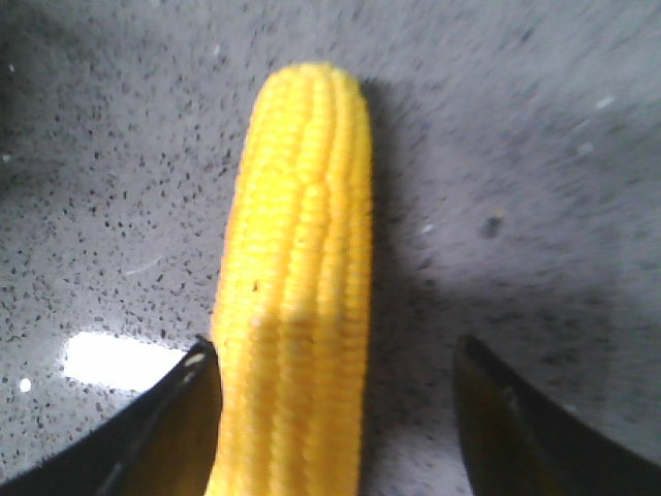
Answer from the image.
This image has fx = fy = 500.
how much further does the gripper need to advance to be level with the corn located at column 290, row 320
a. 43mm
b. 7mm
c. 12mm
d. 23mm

d.

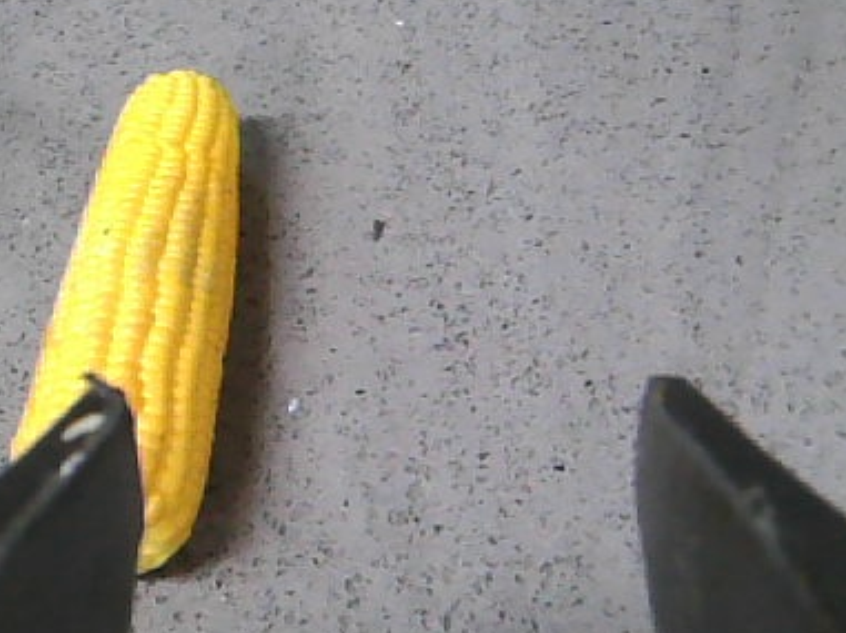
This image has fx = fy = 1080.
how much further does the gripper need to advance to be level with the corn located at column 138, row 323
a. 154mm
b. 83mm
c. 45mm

a.

